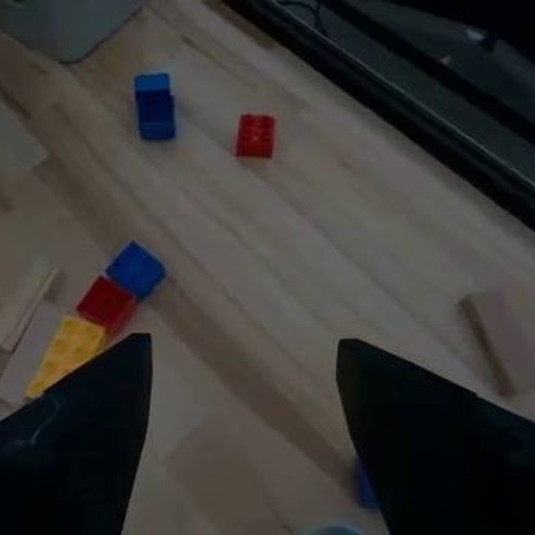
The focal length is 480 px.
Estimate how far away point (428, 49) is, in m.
1.638
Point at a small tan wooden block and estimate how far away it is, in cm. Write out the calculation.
Position in the image: (508, 351)
Endpoints: (482, 293), (525, 389)
Size in the image = sqrt((525 - 482)^2 + (389 - 293)^2) = 105 px
True size ≈ 7.3 cm
Depth = focal length * true size / size in the image = 480 * 7.3 / 105 = 33.4 cm
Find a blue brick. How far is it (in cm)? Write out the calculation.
Position in the image: (135, 269)
Endpoints: (118, 256), (155, 287)
Size in the image = sqrt((155 - 118)^2 + (287 - 256)^2) = 48 px
True size ≈ 3.7 cm
Depth = focal length * true size / size in the image = 480 * 3.7 / 48 = 37.0 cm
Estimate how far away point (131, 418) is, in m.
0.086
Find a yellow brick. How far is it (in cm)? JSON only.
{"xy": [79, 336], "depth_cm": 34.8}
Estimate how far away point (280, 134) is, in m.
0.444
